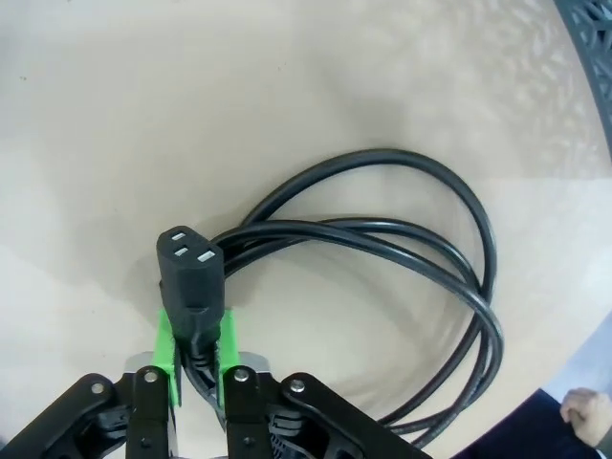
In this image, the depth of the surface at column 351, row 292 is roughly 15.6 cm.
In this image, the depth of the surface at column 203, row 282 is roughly 9.8 cm.
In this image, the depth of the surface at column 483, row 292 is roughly 16.3 cm.
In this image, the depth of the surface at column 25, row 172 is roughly 11.3 cm.
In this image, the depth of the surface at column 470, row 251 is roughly 16.1 cm.
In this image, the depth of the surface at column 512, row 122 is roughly 14.4 cm.
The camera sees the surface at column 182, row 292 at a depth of 9.8 cm.
